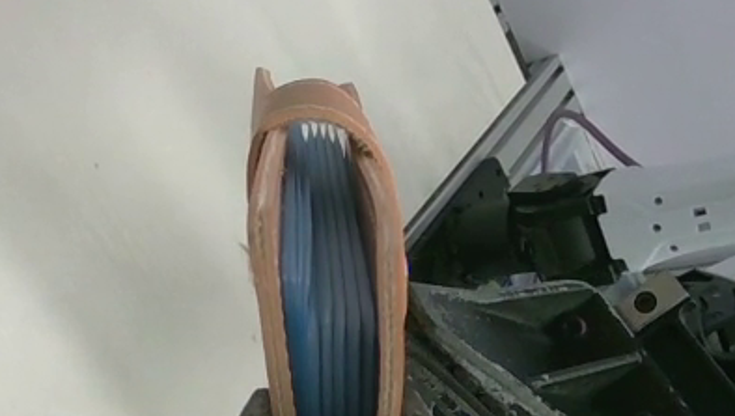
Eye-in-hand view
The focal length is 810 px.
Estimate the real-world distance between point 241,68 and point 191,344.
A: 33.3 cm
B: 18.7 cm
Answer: B
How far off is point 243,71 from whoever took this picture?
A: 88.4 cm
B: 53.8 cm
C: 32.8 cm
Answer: B
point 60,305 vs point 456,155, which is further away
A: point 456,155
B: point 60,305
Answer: A
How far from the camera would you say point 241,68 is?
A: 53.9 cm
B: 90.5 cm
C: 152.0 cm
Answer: A
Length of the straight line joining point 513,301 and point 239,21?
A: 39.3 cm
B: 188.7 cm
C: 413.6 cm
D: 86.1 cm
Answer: A
